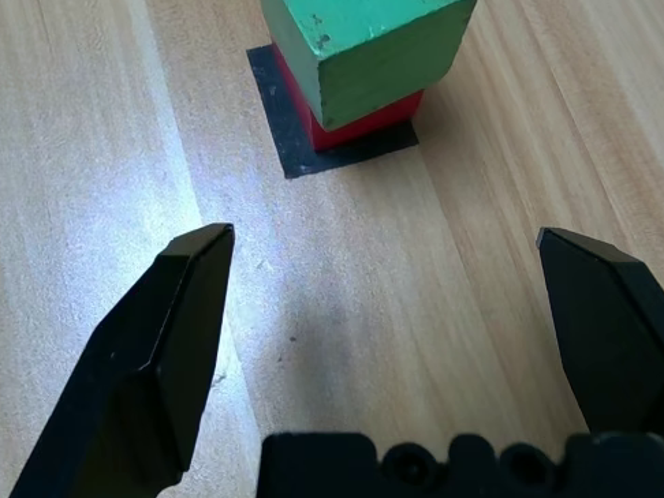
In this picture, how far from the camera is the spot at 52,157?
7.5 inches.
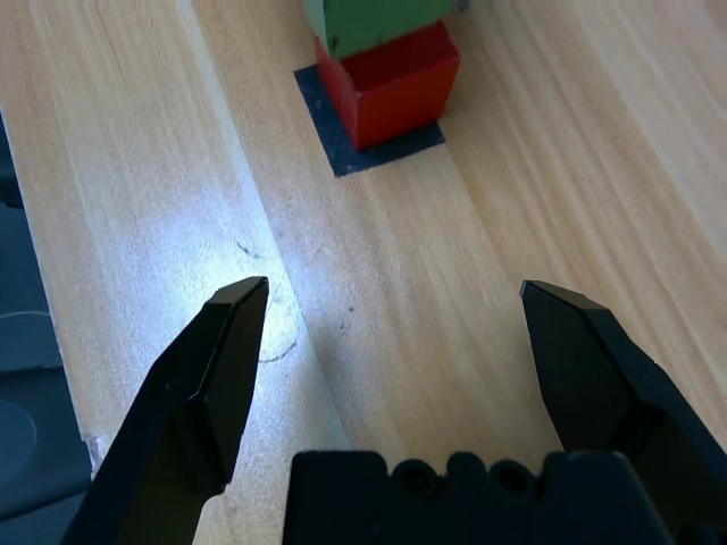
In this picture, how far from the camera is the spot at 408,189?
7.3 inches.
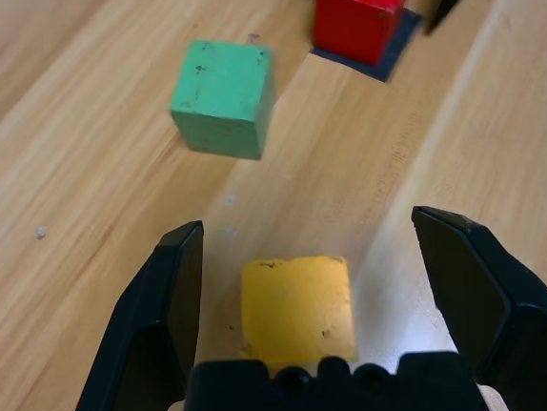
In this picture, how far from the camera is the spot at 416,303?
6.7 inches.
